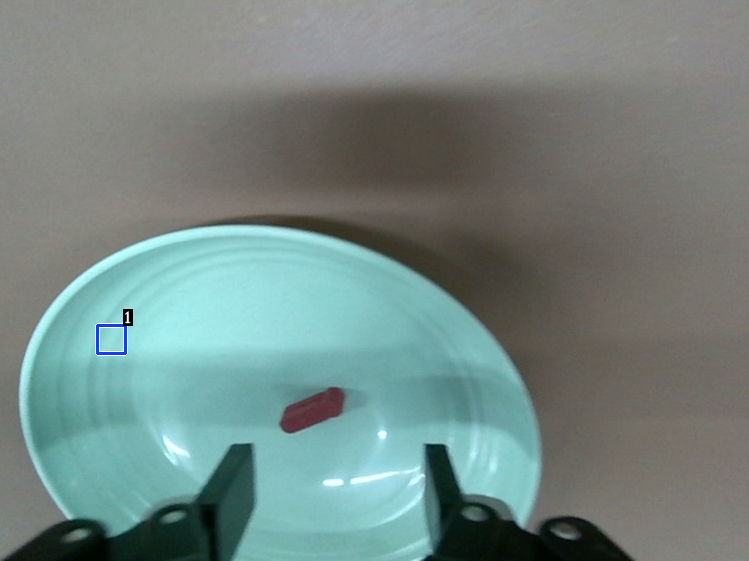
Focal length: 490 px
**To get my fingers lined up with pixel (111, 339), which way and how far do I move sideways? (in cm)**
8.7 cm left

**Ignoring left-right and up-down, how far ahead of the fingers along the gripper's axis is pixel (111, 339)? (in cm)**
2.3 cm

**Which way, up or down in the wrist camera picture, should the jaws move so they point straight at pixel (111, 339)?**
up

